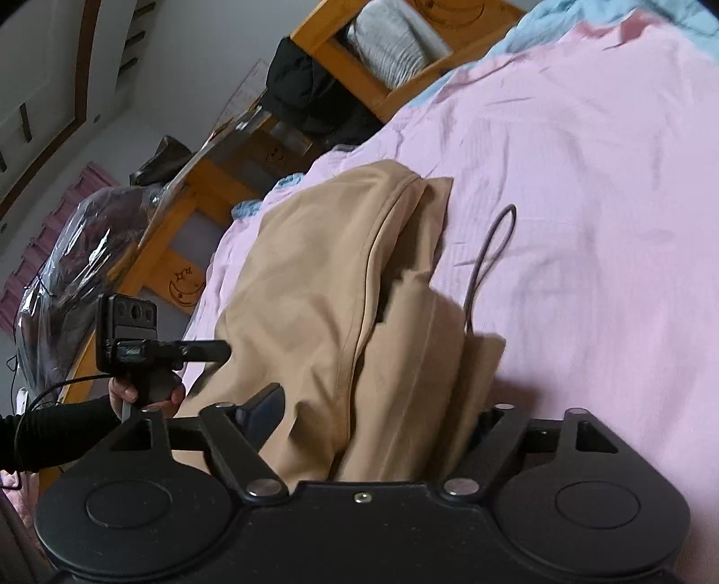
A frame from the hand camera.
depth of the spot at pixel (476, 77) 33.4 cm
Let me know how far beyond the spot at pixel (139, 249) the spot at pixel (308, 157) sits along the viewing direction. 41.1 cm
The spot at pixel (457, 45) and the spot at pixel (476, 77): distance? 11.5 cm
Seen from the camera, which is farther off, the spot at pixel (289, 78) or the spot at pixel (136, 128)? The spot at pixel (136, 128)
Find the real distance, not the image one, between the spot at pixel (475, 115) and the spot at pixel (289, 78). 73.9 cm
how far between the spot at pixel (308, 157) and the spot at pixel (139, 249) 68.2 cm
